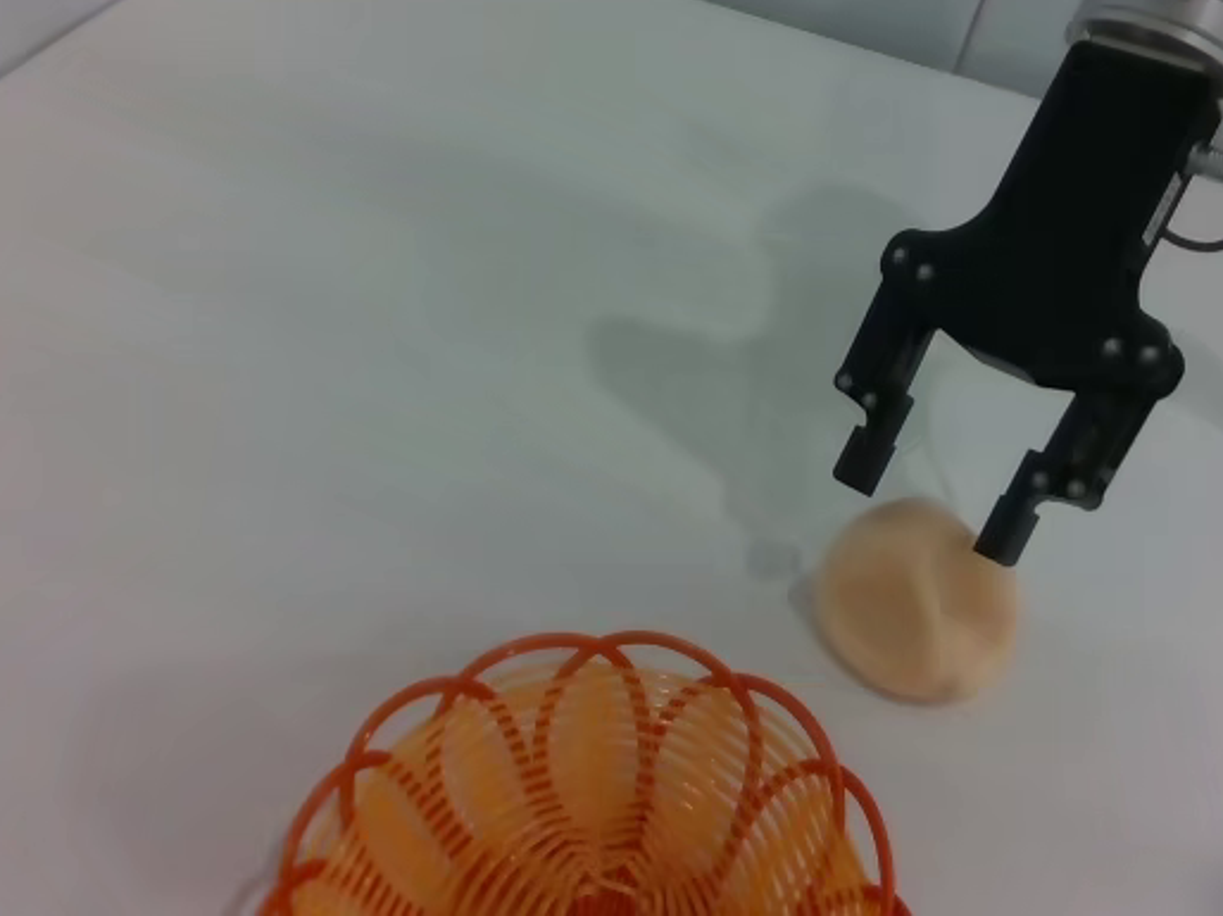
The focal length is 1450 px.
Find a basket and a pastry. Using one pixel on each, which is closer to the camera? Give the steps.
Basket: at (591, 800), depth: about 37.0 cm
Pastry: at (914, 607), depth: about 43.9 cm
Comparison: 37.0 < 43.9
Answer: basket
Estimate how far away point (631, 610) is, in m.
0.442
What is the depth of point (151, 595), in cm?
40.4
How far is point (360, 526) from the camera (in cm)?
44.3
